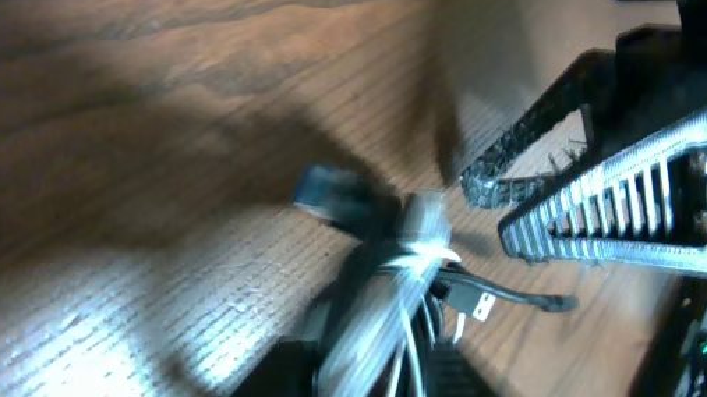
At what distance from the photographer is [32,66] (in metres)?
0.103

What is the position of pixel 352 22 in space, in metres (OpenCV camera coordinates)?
(0.000, -0.062, 0.161)

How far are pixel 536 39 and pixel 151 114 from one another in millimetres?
207

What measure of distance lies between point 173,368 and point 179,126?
0.068m

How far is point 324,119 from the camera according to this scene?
0.513 ft

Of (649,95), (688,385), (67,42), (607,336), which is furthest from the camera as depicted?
(688,385)

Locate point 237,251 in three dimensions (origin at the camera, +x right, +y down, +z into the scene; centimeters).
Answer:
(-3.5, 1.6, 13.9)

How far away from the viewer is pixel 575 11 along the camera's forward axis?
10.75 inches

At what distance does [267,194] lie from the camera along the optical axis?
144 mm

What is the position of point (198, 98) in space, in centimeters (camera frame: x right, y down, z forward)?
(-4.3, -2.8, 12.8)

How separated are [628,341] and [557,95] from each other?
11.90 inches

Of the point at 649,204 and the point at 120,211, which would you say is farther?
the point at 649,204

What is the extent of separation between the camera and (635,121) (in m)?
0.134

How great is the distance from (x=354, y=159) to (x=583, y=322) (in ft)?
0.798

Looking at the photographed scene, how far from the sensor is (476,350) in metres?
0.229

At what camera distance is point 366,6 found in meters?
0.165

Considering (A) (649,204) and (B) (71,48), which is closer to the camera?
(B) (71,48)

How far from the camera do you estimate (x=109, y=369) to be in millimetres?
118

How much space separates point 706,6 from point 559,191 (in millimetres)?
79

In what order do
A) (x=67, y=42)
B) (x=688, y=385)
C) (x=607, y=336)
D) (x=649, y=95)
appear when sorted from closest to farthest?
(x=67, y=42), (x=649, y=95), (x=607, y=336), (x=688, y=385)

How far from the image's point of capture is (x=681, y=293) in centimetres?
47.7

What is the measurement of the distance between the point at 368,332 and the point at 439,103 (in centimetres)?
10.4
